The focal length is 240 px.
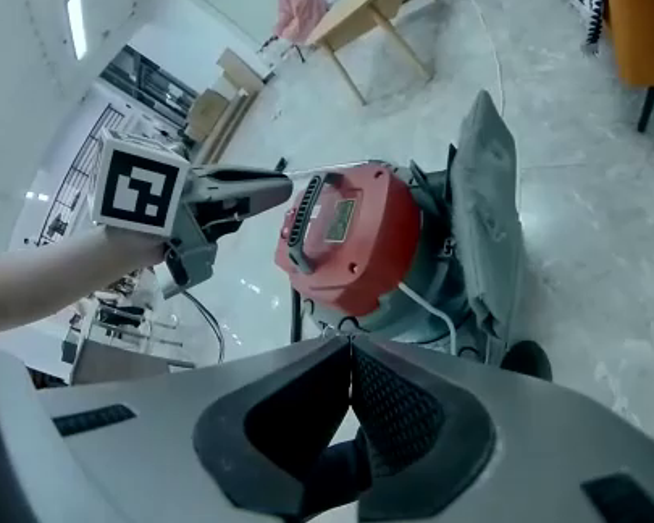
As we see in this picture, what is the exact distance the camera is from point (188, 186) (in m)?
0.201

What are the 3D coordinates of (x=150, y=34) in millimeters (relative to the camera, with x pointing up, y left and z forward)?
(4335, 3721, 3074)

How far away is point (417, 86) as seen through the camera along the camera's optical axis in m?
0.909

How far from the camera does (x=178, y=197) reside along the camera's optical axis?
0.579 feet

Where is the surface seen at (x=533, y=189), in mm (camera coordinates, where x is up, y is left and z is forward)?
(169, -534, 487)

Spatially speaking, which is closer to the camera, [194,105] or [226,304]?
[226,304]

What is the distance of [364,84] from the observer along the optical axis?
1.256 meters

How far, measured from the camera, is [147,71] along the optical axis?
4.115 metres

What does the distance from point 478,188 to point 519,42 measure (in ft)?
3.365

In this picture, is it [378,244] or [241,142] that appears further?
[241,142]

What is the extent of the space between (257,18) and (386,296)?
4.511m

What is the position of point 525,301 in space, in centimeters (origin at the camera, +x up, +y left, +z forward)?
(-10.6, -44.5, 45.9)

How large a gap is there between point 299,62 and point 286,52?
0.422m

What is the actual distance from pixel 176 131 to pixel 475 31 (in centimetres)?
758.4

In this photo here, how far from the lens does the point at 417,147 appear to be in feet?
2.667

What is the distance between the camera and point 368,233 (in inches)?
10.72

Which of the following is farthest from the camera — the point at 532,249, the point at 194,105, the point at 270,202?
the point at 194,105

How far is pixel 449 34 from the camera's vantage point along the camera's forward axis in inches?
33.20

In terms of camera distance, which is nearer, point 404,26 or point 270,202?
point 270,202

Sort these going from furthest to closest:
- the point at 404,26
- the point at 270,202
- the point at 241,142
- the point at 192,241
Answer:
the point at 241,142 > the point at 404,26 > the point at 270,202 > the point at 192,241

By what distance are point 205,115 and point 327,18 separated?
4575 mm

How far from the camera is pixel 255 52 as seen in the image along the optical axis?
3135 millimetres

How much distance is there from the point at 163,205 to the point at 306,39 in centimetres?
332.5
